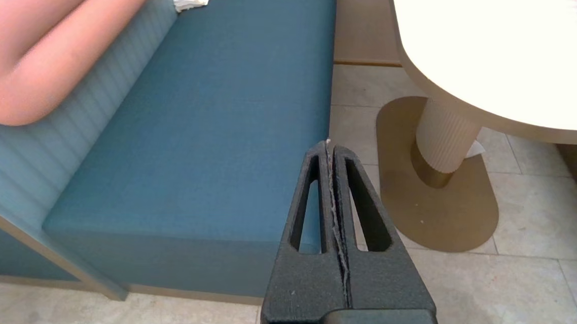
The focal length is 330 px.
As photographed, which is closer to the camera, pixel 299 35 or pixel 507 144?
pixel 299 35

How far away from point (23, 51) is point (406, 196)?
103.5 cm

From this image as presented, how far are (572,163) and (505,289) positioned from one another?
1.973 ft

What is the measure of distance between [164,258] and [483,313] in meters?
0.845

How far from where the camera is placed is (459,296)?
36.08 inches

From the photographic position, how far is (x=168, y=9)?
101.2cm

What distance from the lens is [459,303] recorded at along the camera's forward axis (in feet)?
2.963

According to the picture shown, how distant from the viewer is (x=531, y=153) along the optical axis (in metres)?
1.243

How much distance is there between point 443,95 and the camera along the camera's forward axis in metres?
0.351

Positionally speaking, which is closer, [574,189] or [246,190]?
[246,190]

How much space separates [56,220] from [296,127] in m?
0.460

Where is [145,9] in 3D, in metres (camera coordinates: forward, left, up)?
(0.888, 0.376, 0.403)

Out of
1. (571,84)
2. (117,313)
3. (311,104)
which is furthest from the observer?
(117,313)

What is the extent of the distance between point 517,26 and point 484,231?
779 mm

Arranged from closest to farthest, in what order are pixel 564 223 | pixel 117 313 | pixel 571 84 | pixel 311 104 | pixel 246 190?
pixel 571 84 < pixel 246 190 < pixel 311 104 < pixel 117 313 < pixel 564 223

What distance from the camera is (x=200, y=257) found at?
61.1cm

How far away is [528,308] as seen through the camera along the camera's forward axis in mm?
892

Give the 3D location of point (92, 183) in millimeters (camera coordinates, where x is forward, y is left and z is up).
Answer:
(612, 359, -40)

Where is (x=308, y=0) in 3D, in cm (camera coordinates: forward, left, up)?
(106.2, -6.3, 51.6)

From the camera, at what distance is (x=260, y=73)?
81.7cm

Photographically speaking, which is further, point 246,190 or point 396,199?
point 396,199

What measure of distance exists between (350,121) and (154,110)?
816mm

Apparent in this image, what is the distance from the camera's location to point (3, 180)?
50.4 centimetres
